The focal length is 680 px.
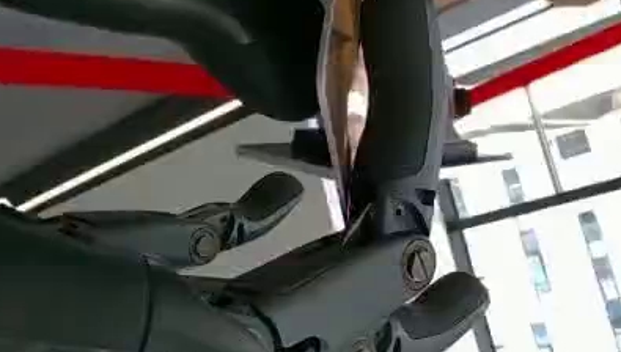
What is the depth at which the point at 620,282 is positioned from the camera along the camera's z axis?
3.444 m

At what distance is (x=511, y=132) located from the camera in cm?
376.9

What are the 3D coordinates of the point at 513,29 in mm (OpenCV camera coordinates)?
(1123, -813, 3632)

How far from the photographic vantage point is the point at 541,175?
365.8cm

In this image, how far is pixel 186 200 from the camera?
12.856ft

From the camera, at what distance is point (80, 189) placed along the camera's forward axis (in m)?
4.619

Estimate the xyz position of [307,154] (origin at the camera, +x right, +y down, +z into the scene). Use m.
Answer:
(-0.003, -0.039, 1.195)

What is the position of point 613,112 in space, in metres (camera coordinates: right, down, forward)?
(1.558, -0.325, 3.356)

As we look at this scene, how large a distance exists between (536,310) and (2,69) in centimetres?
345.2

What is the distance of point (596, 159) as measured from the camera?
3.439 m

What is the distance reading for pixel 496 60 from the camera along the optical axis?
12.565 feet

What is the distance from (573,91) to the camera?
3503 millimetres

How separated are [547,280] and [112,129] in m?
2.749

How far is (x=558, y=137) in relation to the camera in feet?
11.736
